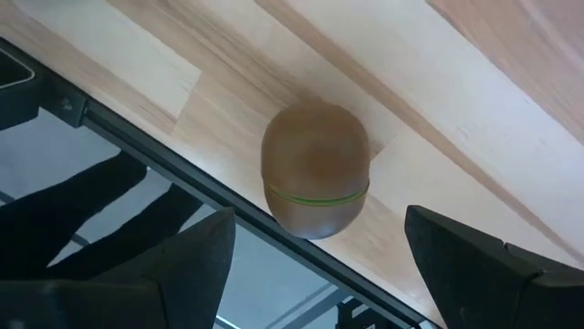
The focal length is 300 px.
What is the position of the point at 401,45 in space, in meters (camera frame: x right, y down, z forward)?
(0.049, -0.055, 0.133)

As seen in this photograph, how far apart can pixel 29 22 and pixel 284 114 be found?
0.145 meters

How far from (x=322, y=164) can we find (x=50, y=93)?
160 mm

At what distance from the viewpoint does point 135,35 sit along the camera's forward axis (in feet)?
0.489

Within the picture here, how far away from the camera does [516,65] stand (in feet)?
0.427

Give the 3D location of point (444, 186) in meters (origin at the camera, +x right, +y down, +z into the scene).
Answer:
(0.085, 0.011, 0.165)

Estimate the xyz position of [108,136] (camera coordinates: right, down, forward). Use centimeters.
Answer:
(-11.4, -1.8, 18.1)

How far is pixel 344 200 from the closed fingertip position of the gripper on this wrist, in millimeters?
23

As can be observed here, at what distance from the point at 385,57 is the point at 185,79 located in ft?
0.334

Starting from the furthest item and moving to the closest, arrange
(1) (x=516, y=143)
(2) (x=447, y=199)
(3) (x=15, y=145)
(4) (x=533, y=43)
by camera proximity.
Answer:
1. (3) (x=15, y=145)
2. (2) (x=447, y=199)
3. (1) (x=516, y=143)
4. (4) (x=533, y=43)

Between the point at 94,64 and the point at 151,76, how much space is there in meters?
0.033

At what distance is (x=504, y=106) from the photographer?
13.9 centimetres

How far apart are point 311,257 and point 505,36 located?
16.2 centimetres

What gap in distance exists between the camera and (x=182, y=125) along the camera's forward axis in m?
0.170

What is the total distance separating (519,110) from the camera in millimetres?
139

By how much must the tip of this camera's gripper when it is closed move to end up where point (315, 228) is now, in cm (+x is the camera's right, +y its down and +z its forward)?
(0.0, 0.9, 2.5)

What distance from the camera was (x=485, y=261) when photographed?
6.7cm

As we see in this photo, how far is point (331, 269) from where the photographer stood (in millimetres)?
207

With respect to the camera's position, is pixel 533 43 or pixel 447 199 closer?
pixel 533 43

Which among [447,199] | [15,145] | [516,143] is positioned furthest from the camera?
[15,145]

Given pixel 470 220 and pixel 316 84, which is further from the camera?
pixel 470 220

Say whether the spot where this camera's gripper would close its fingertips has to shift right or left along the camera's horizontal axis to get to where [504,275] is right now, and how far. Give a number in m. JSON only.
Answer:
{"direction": "right", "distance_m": 0.034}

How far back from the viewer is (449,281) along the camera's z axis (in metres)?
0.081

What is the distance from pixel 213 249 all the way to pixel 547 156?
0.166 meters

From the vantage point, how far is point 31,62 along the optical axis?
159mm

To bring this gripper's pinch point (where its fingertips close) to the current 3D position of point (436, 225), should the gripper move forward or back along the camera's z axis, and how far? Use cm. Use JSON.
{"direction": "back", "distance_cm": 2.3}
